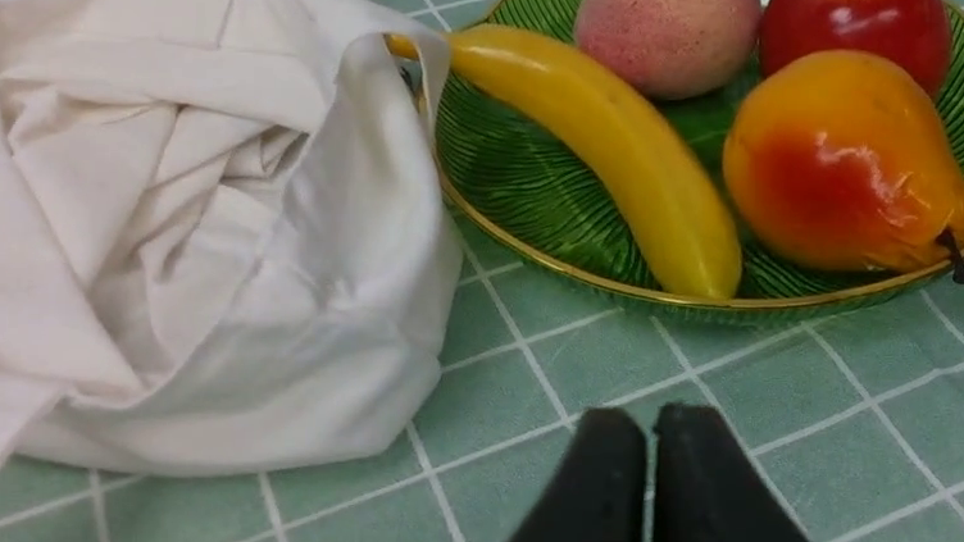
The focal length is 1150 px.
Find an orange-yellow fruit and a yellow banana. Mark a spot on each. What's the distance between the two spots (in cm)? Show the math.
Orange-yellow fruit: pixel (847, 188), depth ≈ 38.9 cm
Yellow banana: pixel (517, 64), depth ≈ 47.2 cm
Gap across the image ≈ 13.0 cm
Depth gap = 47.2 − 38.9 = 8.3 cm
Distance = √(gap across the image² + depth gap²) = √(13.0² + 8.3²) = 15.4 cm
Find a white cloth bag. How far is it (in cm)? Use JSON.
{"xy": [146, 188], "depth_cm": 43.2}
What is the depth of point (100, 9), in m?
0.45
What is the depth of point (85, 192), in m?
0.41
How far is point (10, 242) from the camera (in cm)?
39.0
